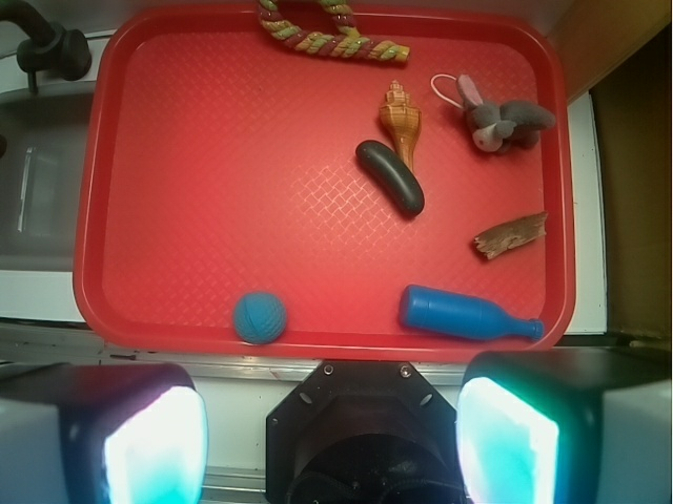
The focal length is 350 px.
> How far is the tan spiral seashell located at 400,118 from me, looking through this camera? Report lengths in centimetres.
26.8
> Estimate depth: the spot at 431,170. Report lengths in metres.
0.284
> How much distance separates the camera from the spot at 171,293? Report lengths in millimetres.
275
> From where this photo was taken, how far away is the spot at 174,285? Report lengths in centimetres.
27.5
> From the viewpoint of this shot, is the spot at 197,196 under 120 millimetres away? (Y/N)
N
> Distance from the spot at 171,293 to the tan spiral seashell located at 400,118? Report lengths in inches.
9.0
